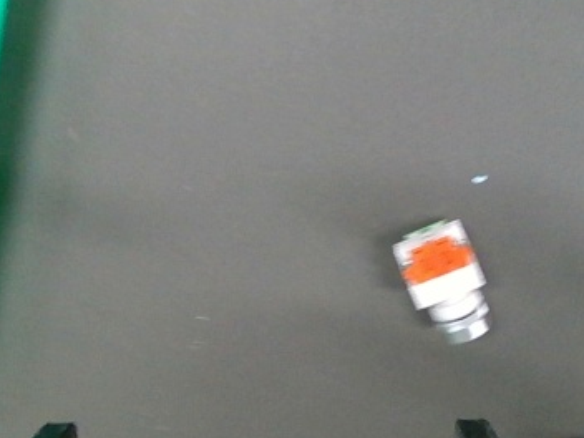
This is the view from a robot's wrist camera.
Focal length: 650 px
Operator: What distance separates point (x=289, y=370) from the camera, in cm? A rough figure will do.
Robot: 40 cm.
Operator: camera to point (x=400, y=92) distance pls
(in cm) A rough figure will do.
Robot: 34 cm.
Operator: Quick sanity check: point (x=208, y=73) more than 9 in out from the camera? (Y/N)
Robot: Y.
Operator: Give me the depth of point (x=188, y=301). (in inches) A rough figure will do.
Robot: 16 in.
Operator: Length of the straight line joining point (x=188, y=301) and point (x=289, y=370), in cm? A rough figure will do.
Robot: 8 cm.
